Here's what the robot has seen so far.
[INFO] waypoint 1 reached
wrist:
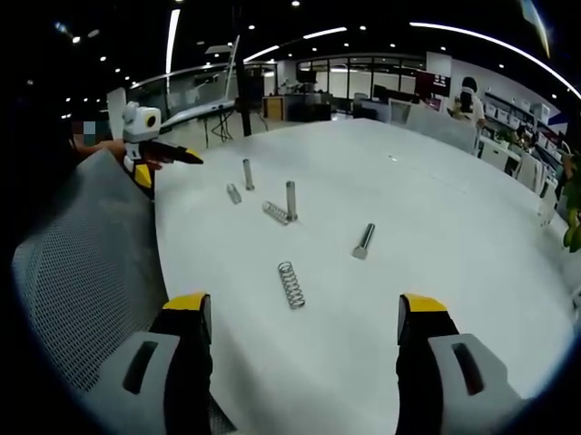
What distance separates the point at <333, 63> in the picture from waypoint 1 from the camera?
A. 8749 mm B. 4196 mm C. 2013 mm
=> B
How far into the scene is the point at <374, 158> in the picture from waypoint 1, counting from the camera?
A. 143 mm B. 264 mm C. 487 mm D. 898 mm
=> C
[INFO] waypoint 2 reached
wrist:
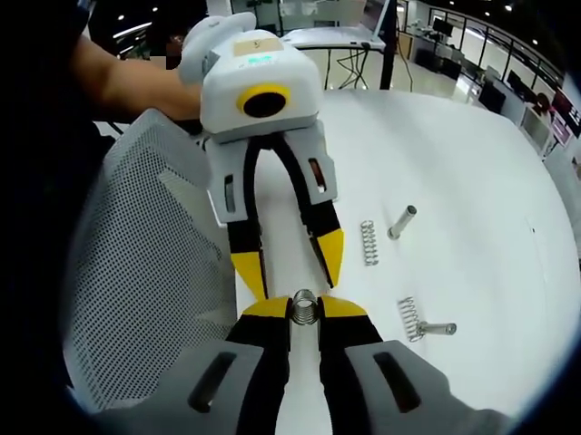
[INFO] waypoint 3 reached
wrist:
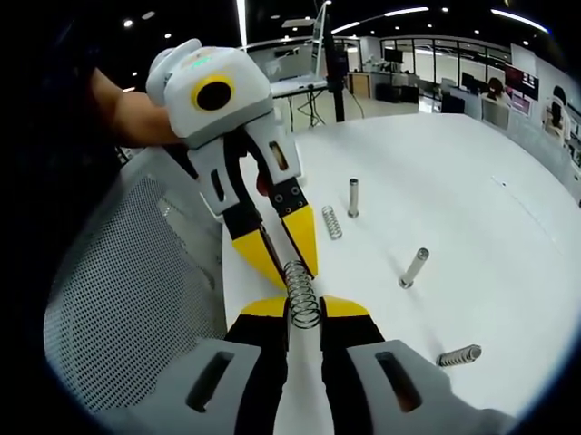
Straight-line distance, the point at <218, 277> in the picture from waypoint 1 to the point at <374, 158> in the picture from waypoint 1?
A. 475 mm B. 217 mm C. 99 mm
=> A
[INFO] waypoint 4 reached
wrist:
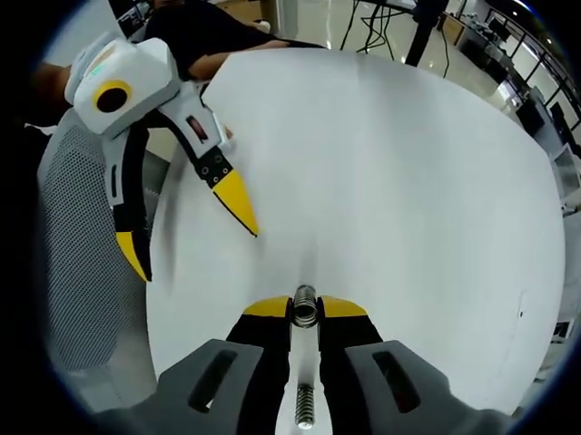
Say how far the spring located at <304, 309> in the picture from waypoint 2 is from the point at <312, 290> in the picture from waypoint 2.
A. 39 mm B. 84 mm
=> B
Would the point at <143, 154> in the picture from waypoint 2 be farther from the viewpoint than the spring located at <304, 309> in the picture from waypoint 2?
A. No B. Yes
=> B
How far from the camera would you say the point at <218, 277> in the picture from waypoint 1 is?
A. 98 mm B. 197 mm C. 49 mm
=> B
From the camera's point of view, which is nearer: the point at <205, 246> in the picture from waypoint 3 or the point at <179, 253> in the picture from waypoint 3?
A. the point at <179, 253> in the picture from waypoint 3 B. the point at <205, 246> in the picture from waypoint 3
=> A
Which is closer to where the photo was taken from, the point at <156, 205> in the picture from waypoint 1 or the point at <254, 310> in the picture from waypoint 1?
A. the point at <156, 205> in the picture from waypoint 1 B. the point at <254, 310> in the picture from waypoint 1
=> B
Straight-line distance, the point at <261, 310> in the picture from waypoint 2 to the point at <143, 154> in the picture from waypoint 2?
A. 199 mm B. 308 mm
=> A
